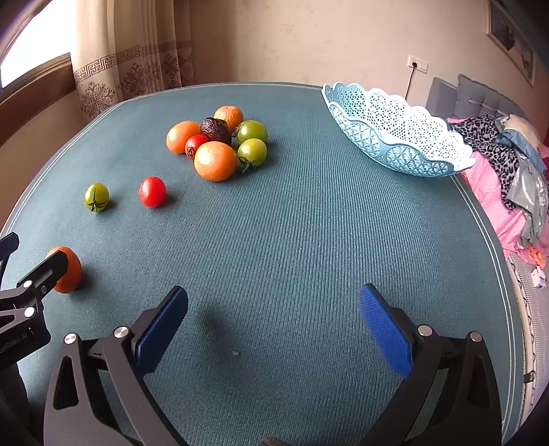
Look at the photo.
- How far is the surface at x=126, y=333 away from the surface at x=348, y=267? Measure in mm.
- 135 millimetres
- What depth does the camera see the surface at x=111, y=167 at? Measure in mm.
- 210 millimetres
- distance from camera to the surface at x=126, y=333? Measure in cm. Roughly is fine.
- 6 centimetres
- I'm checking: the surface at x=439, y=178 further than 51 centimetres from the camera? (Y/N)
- N
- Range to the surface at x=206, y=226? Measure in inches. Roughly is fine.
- 6 inches
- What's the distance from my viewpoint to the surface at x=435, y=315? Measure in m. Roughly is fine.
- 0.11 metres
